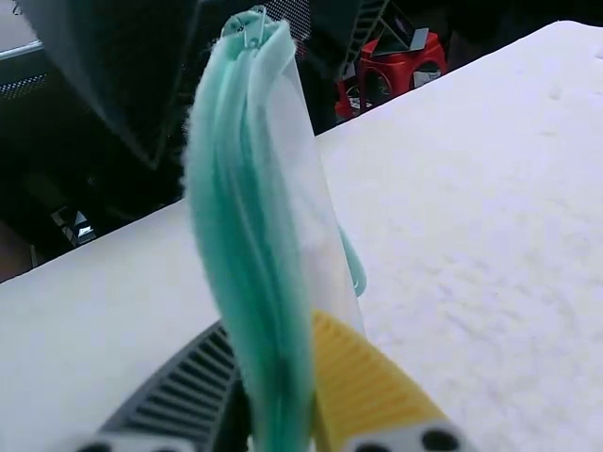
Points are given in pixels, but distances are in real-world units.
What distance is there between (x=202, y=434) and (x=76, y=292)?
0.389 metres

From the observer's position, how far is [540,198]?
13.53 inches

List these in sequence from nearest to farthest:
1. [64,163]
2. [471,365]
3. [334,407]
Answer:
[334,407] → [471,365] → [64,163]

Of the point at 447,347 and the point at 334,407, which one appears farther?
the point at 447,347

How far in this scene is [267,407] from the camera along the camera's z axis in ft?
0.327

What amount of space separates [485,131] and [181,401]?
1.406ft

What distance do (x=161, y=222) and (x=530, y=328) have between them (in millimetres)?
366

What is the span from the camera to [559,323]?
0.853 ft

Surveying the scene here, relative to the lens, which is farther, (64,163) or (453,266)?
(64,163)

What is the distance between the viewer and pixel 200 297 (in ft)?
1.195

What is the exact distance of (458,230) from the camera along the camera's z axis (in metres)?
0.342

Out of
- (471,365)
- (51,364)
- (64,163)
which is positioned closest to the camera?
(471,365)

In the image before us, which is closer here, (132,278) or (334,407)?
(334,407)

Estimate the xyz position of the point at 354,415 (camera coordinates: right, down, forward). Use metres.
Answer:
(0.011, 0.038, 0.087)

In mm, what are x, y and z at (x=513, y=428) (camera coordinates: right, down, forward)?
(111, 105, 224)

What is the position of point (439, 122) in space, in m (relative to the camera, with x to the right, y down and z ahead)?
(0.153, -0.118, 0.473)

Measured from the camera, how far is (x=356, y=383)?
0.322 feet

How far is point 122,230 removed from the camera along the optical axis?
478mm

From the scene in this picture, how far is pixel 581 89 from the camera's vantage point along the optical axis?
44.6cm

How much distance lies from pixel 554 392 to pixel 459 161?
0.236 meters

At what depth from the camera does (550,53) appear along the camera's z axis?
526mm

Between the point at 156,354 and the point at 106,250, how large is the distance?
0.579 ft
